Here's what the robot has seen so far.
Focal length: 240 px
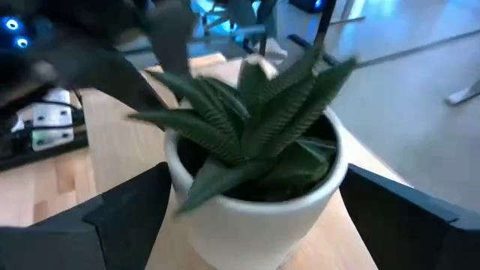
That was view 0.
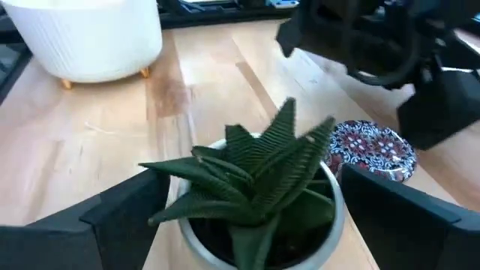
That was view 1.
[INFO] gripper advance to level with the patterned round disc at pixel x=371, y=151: 5.7 cm
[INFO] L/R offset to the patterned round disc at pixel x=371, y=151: 8.1 cm right
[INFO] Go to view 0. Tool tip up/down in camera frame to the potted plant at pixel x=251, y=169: Up
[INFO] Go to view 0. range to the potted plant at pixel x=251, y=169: 8.5 cm
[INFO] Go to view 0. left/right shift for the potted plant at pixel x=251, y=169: 0.6 cm left
